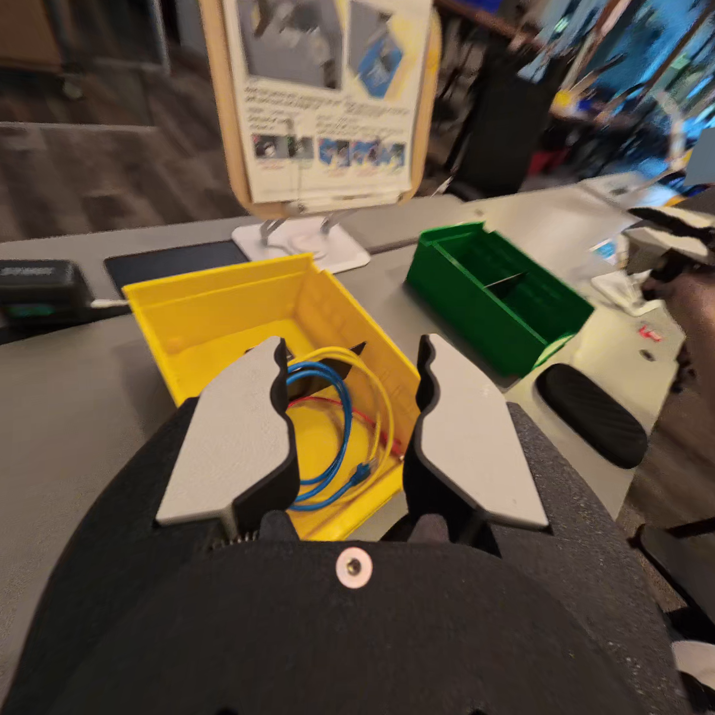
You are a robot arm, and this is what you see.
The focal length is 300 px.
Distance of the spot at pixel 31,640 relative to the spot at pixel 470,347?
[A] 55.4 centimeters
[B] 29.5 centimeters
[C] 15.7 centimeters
A
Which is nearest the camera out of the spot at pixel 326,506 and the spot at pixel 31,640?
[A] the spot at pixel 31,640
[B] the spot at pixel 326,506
A
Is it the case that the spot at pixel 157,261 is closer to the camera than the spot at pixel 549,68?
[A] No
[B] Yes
B
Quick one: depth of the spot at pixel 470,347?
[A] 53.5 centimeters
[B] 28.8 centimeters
A
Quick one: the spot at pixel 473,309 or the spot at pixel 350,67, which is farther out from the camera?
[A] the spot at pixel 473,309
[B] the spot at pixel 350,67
A
